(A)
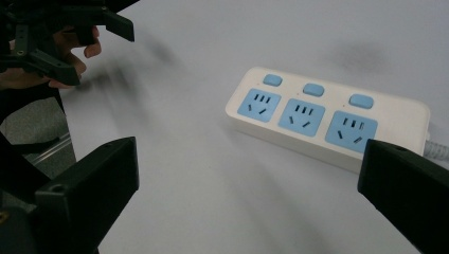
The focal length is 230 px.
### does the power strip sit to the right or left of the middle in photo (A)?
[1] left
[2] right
2

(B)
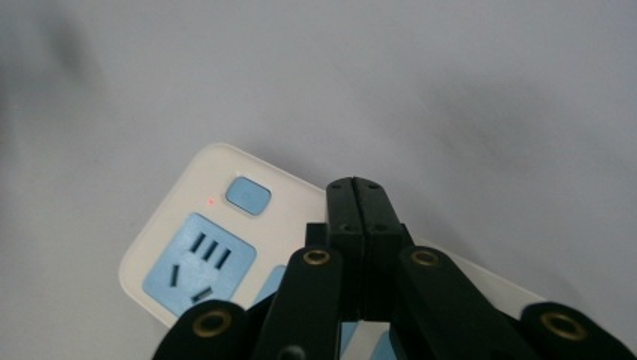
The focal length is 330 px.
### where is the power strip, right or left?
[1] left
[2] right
1

